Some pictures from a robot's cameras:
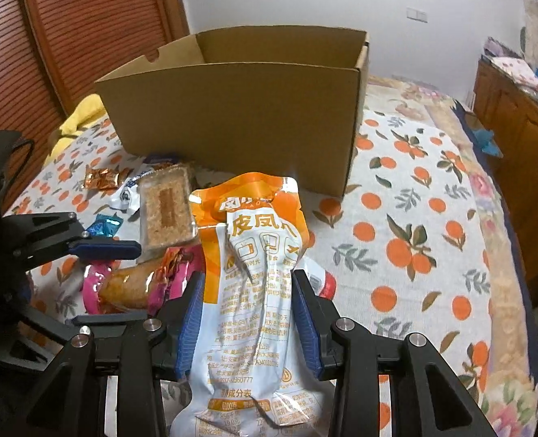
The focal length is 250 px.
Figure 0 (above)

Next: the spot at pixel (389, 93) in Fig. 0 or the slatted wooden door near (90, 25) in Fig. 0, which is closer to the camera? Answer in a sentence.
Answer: Comparing the spot at pixel (389, 93) in Fig. 0 and the slatted wooden door near (90, 25) in Fig. 0, the smaller distance from the camera belongs to the slatted wooden door near (90, 25) in Fig. 0.
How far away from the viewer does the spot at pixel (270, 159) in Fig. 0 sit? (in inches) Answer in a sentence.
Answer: In camera coordinates, the spot at pixel (270, 159) in Fig. 0 has a depth of 8.9 in.
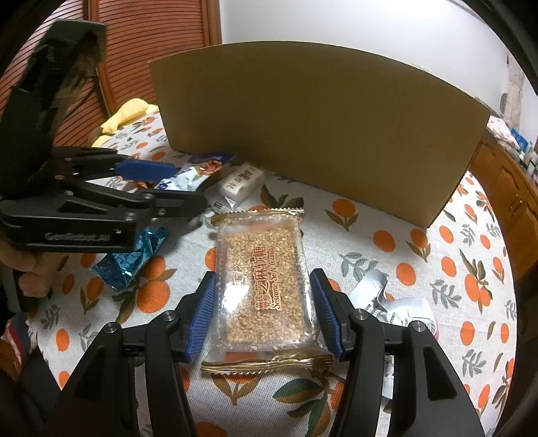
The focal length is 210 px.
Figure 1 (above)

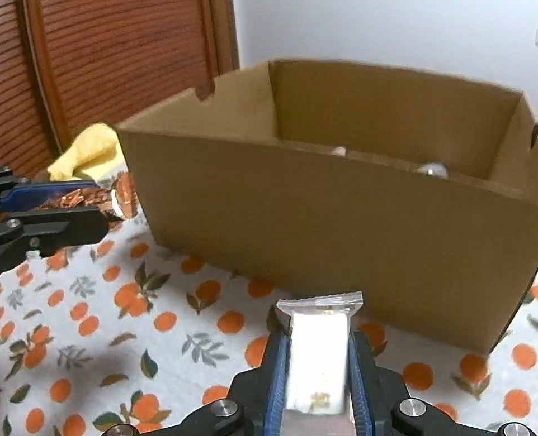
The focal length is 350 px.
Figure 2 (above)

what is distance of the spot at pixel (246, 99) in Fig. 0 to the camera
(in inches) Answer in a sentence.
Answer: The spot at pixel (246, 99) in Fig. 0 appears at a camera distance of 7.2 in.
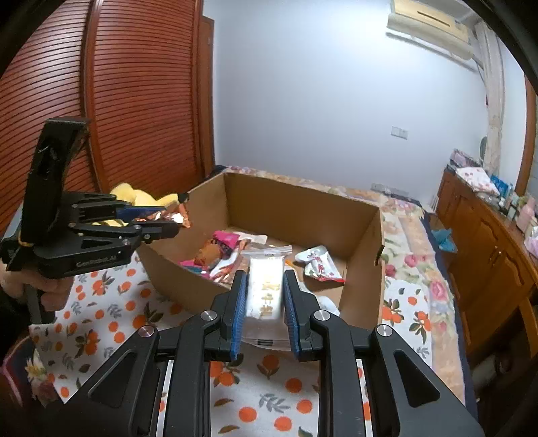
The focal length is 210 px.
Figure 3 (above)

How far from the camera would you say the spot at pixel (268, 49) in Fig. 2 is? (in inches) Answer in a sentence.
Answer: From where the picture was taken, the spot at pixel (268, 49) in Fig. 2 is about 83.6 in away.
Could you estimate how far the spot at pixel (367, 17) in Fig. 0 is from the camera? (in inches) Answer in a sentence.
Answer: The distance from the camera to the spot at pixel (367, 17) in Fig. 0 comes out to 51.7 in.
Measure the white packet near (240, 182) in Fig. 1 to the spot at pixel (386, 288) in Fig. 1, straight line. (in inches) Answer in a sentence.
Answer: The spot at pixel (386, 288) in Fig. 1 lies at a distance from the white packet near (240, 182) in Fig. 1 of about 5.4 in.
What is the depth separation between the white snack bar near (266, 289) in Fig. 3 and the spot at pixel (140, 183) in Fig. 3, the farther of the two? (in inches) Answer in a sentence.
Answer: The additional distance from the camera to the spot at pixel (140, 183) in Fig. 3, beyond the white snack bar near (266, 289) in Fig. 3, is 30.6 in.
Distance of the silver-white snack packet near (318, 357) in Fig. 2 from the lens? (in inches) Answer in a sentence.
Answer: The estimated depth of the silver-white snack packet near (318, 357) in Fig. 2 from the camera is 4.2 in.
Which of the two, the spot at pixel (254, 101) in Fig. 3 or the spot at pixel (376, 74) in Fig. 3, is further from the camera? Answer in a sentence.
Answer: From the camera's viewpoint, the farther of the spot at pixel (254, 101) in Fig. 3 and the spot at pixel (376, 74) in Fig. 3 is the spot at pixel (254, 101) in Fig. 3.
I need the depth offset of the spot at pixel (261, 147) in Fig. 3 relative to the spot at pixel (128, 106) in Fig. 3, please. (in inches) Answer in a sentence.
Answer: Along the depth axis, the spot at pixel (261, 147) in Fig. 3 lies beyond the spot at pixel (128, 106) in Fig. 3 by 56.7 in.
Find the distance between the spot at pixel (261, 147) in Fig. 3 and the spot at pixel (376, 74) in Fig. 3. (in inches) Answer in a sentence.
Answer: From the spot at pixel (261, 147) in Fig. 3 to the spot at pixel (376, 74) in Fig. 3 it is 55.7 in.
